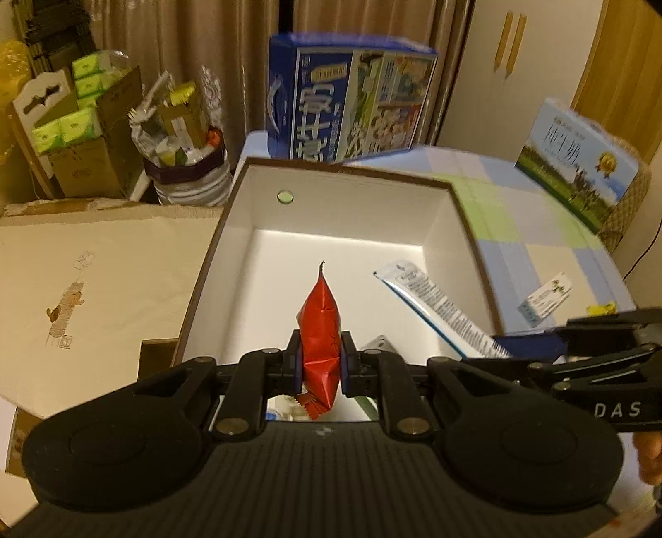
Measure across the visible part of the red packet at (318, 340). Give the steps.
True span ≈ 1.7 cm
Endpoints: (301, 340), (340, 340)
Span in the image = 340 − 301 = 39 px
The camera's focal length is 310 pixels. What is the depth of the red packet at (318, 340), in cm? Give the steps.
Distance from the camera = focal length × true span / span in the image = 310 × 1.7 / 39 = 13.5 cm
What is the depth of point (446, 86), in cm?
119.7
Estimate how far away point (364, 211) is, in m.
0.376
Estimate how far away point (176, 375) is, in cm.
8.1
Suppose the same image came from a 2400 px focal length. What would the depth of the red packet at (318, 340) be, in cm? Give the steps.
Distance from the camera = focal length × true span / span in the image = 2400 × 1.7 / 39 = 104.6 cm
